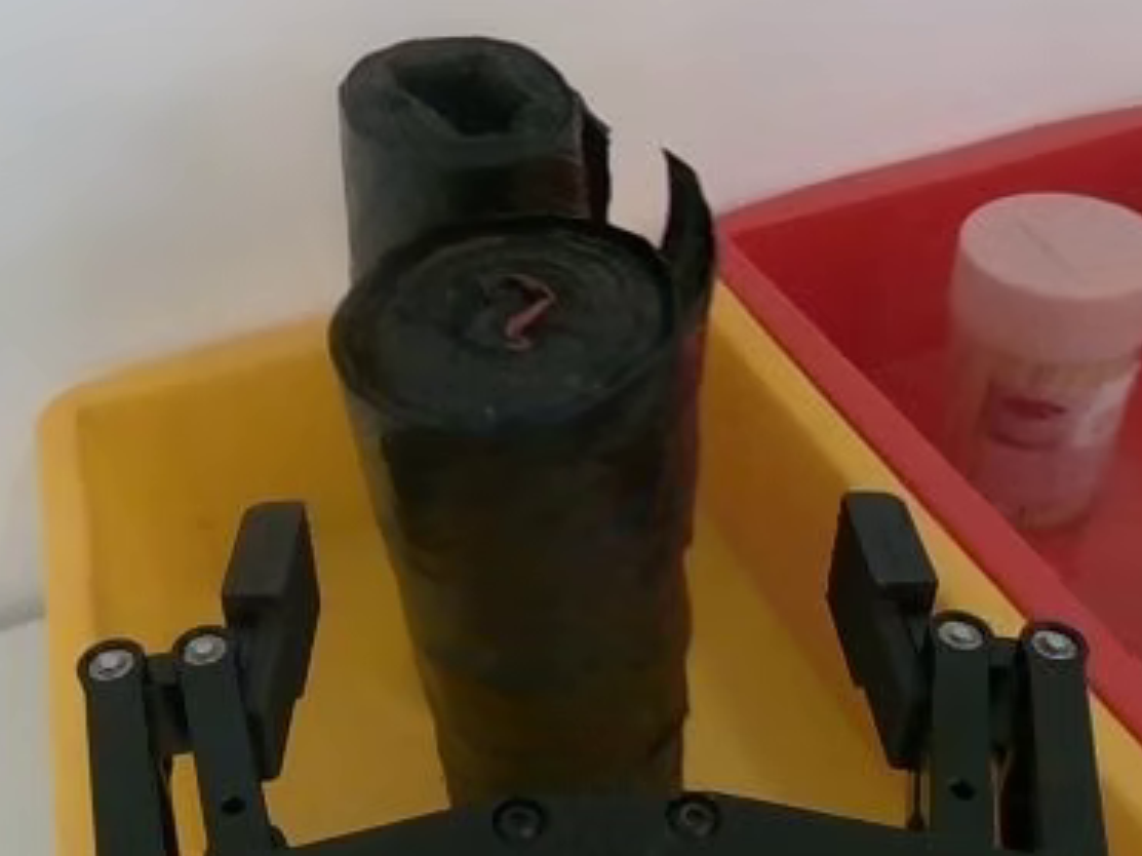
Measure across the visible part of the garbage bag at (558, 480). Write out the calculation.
Real size ≈ 4.2 cm
Edge pixels: (373, 492), (692, 472)
Size in the image = √((692 - 373)² + (492 - 472)²) = 320 px
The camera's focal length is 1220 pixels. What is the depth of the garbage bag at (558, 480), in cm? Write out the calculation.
Depth = focal length × real size / size in the image = 1220 × 4.2 / 320 = 16.0 cm
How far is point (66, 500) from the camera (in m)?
0.28
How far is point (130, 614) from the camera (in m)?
0.29
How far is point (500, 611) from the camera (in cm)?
16.1
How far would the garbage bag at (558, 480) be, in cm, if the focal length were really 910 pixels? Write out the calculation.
Depth = focal length × real size / size in the image = 910 × 4.2 / 320 = 11.9 cm
